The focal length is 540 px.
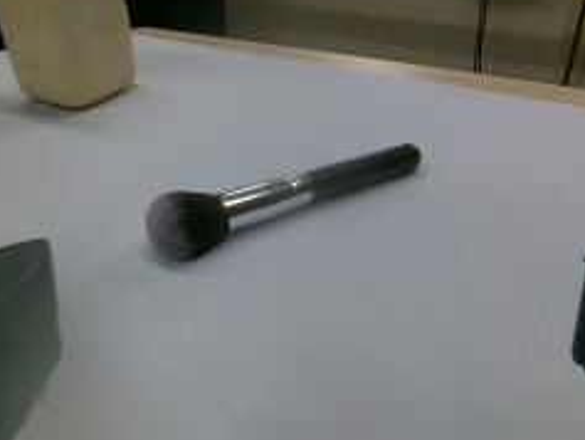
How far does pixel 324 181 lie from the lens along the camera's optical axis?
0.294 meters

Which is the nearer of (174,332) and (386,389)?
(386,389)

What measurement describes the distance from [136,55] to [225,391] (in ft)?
1.469

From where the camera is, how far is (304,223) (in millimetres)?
283

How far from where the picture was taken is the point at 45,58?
15.77 inches

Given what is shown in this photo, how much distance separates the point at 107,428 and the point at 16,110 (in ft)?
1.128

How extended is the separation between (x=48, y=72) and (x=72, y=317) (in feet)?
0.846

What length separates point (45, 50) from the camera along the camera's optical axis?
0.396m

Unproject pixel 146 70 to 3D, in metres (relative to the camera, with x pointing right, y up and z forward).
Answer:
(-0.140, 0.143, 0.508)

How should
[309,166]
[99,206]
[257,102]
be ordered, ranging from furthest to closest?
[257,102], [309,166], [99,206]

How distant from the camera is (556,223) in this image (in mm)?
277

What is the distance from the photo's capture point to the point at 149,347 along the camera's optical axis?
0.214m

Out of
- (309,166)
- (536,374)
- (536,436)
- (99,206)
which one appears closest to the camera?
(536,436)

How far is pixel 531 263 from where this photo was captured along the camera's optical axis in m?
0.252

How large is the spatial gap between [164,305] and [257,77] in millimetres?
296

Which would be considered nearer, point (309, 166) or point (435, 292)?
point (435, 292)

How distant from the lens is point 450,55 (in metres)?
1.510

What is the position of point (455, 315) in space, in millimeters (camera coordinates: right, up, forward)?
(67, -39, 225)

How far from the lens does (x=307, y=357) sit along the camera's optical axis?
0.680 feet

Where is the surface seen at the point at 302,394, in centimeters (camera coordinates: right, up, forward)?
(0.3, -6.3, 19.4)

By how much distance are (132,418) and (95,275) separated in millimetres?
88

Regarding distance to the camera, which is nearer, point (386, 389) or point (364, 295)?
point (386, 389)

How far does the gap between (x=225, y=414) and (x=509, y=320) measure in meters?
0.120
